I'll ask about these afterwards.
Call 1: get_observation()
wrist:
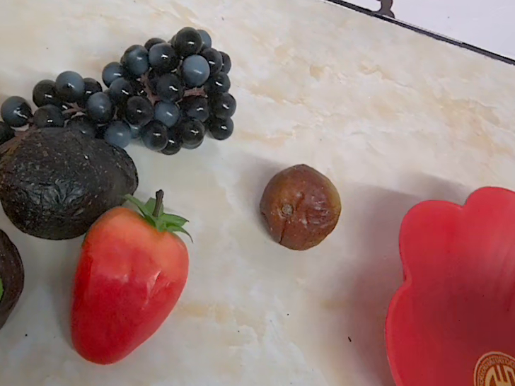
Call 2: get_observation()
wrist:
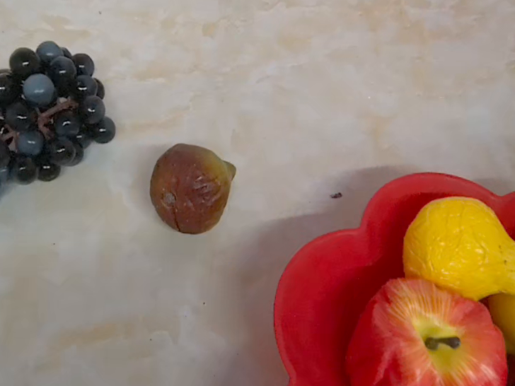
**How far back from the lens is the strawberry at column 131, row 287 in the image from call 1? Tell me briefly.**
Roughly 0.235 m.

